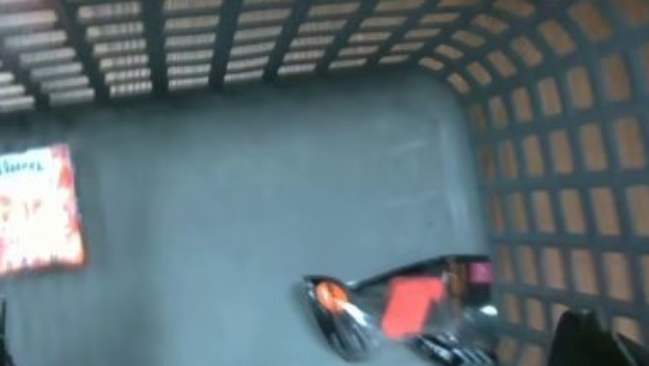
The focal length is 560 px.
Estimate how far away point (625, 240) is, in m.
0.294
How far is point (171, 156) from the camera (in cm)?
37.3
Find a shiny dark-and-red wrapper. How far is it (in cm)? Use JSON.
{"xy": [400, 313], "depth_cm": 38.6}
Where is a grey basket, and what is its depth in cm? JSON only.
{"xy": [238, 62], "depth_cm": 33.6}
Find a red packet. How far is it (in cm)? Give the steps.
Position in the image: (35, 209)
Opposite edges: (22, 152), (39, 269)
Apparent span = √((39 - 22)² + (269 - 152)²) = 118 px
Real span ≈ 6.9 cm
Depth = focal length · real span / apparent span = 560 · 6.9 / 118 = 32.7 cm
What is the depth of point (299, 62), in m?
0.364
